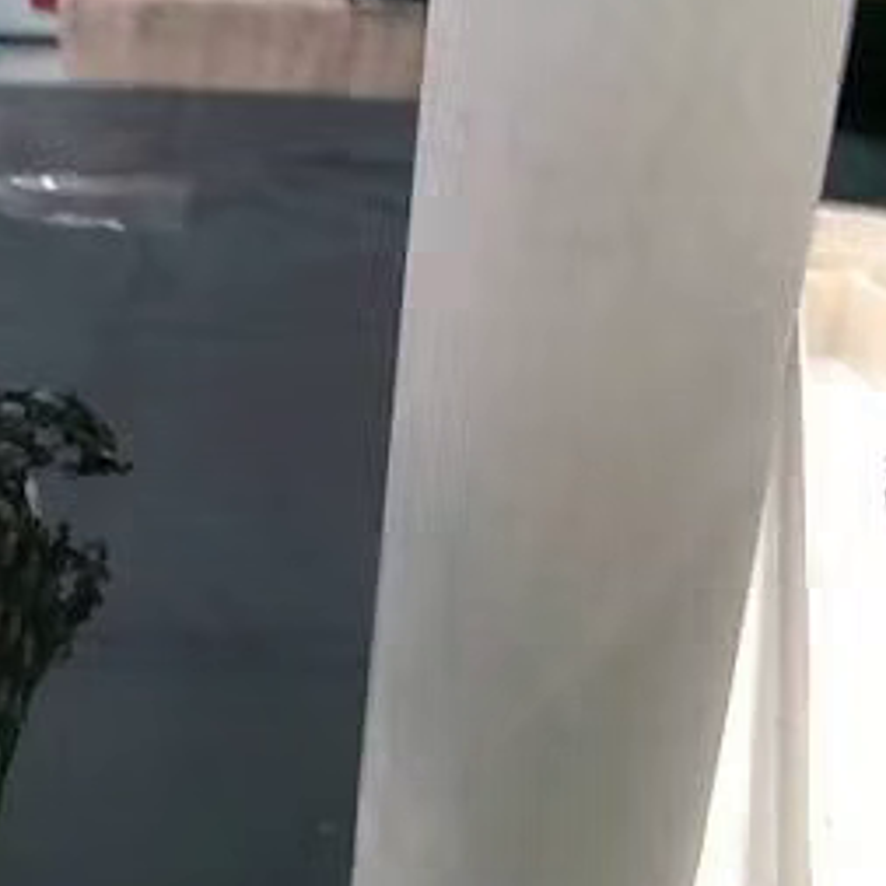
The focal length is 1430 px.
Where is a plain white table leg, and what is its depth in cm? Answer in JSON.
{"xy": [586, 327], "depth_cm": 11.1}
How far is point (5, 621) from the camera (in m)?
0.087
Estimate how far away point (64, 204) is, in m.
0.666
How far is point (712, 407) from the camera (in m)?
0.114
